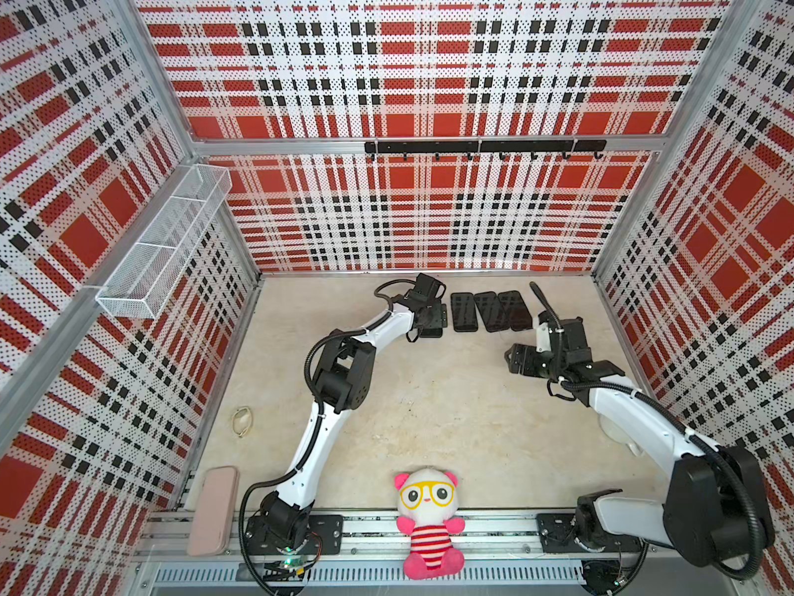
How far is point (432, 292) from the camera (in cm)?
90.2
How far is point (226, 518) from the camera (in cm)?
74.8
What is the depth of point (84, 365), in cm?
62.8
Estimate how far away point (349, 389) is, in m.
0.645
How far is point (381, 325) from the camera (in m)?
0.725
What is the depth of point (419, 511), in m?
0.719
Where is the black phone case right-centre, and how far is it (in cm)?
(490, 307), 112.1 cm
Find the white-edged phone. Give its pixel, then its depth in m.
(515, 308), 1.157 m
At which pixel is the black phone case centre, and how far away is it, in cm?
(463, 304), 113.1 cm
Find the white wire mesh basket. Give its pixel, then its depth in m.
(139, 286), 0.693 m
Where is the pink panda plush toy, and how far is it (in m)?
(428, 496), 0.722 m
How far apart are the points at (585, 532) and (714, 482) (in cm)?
34.5
